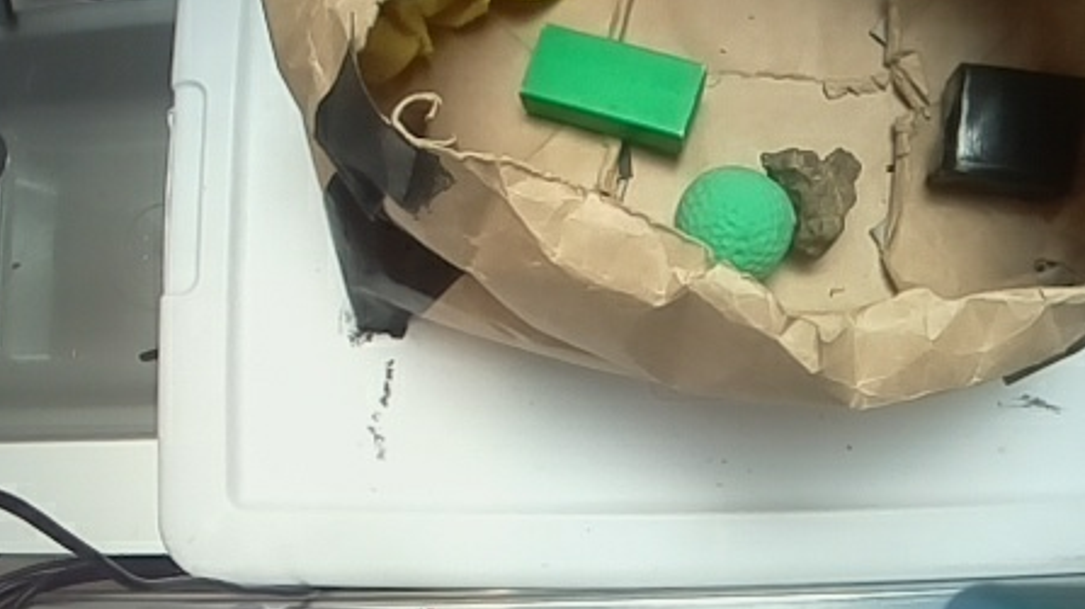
Would you mind estimating how wide the black box is, in cm? Format: JSON Answer: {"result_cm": 4.8}
what is distance of the black box to the camera
(Unit: cm) Format: JSON Answer: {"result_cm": 27.0}
